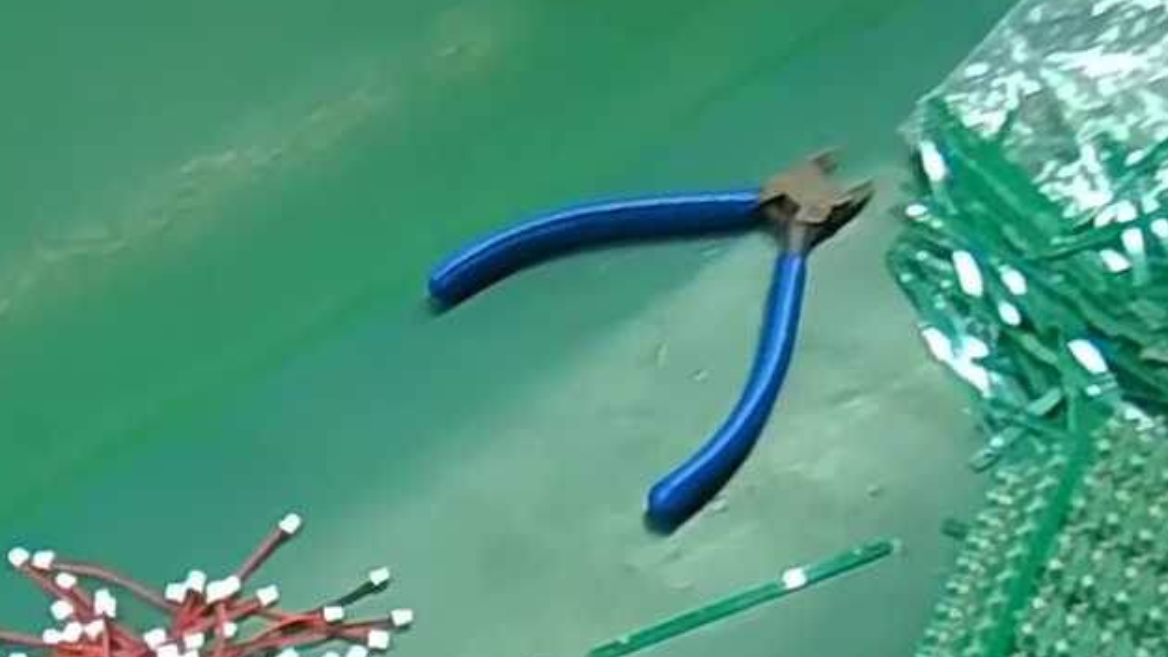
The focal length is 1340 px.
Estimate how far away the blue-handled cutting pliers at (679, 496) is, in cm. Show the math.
Opposite edges: (429, 300), (870, 183)
True size across the view ~ 13.6 cm
Apparent size = sqrt((870 - 429)**2 + (300 - 183)**2) = 456 px
Depth = focal length * true size / apparent size = 1340 * 13.6 / 456 = 40.0 cm
